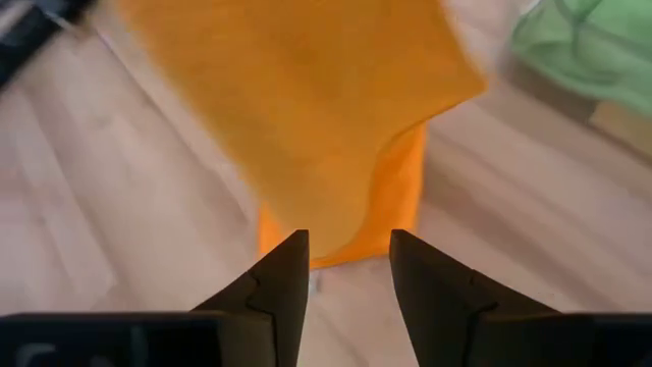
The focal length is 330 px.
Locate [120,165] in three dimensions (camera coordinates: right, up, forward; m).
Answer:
(-0.224, 0.022, 0.367)

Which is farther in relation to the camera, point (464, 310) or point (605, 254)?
point (605, 254)

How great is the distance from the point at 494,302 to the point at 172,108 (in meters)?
0.383

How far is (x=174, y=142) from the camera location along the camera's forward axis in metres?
0.352

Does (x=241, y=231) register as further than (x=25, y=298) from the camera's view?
No

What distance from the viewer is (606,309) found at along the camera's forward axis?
7.74 inches

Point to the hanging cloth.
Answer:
(305,121)

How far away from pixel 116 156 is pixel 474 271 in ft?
1.330

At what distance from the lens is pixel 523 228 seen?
0.735 feet

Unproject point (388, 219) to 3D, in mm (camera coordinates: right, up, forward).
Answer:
(49, -25, 239)

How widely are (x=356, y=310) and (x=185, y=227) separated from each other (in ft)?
0.581

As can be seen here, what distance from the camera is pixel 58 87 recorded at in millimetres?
456

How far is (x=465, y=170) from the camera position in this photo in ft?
0.816

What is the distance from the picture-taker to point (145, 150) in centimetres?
36.2

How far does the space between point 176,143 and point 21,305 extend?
9.36 inches

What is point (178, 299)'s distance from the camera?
29.0 cm

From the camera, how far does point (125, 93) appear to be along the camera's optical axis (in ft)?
1.327

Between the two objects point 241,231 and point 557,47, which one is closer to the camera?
point 557,47
